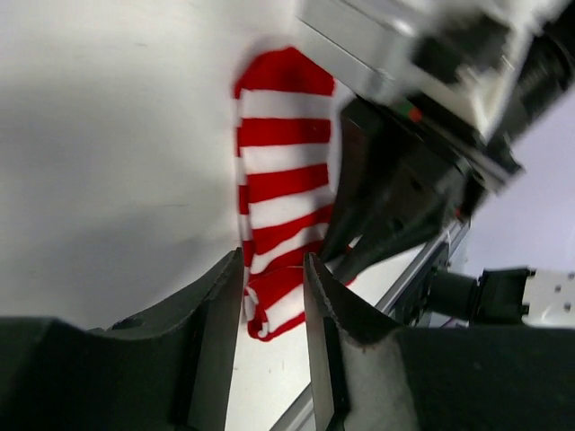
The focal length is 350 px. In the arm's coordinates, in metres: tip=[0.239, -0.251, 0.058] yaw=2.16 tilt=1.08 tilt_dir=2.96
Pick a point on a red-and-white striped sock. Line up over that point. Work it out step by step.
Red-and-white striped sock: at (284, 93)
Where the gripper would land: (198, 240)
Offset right in the picture ≈ 0.059 m
Offset up in the picture ≈ 0.078 m
Picture right, in the arm's axes = (cos(yaw), sin(yaw)) = (cos(2.16), sin(2.16)) = (-0.556, 0.831)
Picture up, in the arm's axes = (-sin(yaw), cos(yaw)) = (-0.831, -0.556)
Move = offset right * picture right + offset up * picture up = 0.059 * (-0.556, 0.831) + 0.078 * (-0.831, -0.556) = (-0.098, 0.006) m
Target = tip + move = (0.239, -0.251) + (-0.098, 0.006) = (0.141, -0.245) m
Length of the move = sqrt((-0.098)^2 + 0.006^2) = 0.098 m
Lined up already (within 0.02 m)? 0.098 >= 0.02, so no
